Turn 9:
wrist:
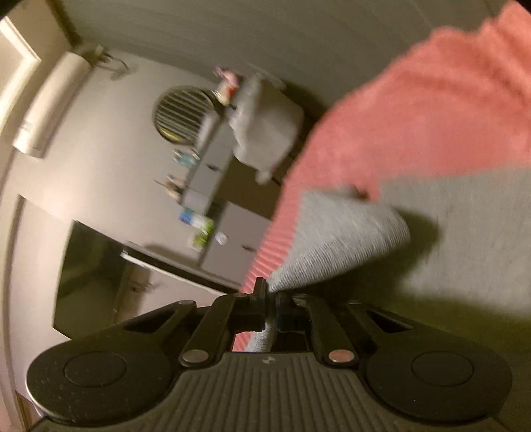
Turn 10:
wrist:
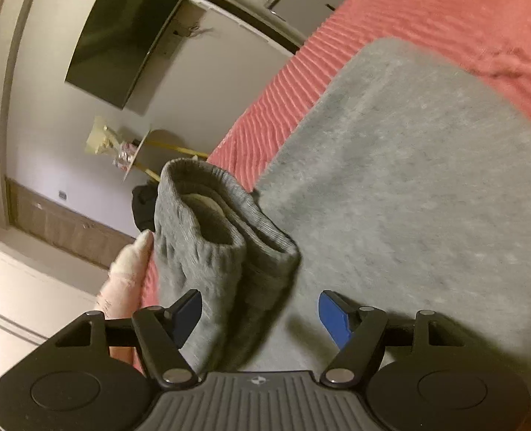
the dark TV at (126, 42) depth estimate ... 1391 millimetres
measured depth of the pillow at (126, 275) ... 678 millimetres
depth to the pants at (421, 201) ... 125 millimetres
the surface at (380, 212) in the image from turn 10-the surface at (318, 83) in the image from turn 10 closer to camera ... The surface at (380, 212) in the image from turn 10
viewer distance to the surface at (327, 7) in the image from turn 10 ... 1013 millimetres
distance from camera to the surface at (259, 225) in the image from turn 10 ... 202 millimetres
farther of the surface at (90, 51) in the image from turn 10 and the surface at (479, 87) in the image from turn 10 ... The surface at (90, 51) in the image from turn 10
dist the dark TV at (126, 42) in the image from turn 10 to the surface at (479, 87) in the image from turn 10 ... 1968 millimetres
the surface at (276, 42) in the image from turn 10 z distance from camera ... 1316 millimetres
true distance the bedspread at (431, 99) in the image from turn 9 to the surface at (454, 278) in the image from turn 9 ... 181 millimetres
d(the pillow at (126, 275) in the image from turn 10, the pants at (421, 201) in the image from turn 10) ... 739 millimetres
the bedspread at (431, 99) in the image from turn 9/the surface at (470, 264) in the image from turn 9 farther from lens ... The bedspread at (431, 99) in the image from turn 9
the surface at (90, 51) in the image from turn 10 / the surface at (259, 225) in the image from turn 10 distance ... 2026 millimetres
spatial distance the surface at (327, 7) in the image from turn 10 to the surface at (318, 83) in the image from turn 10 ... 1089 millimetres
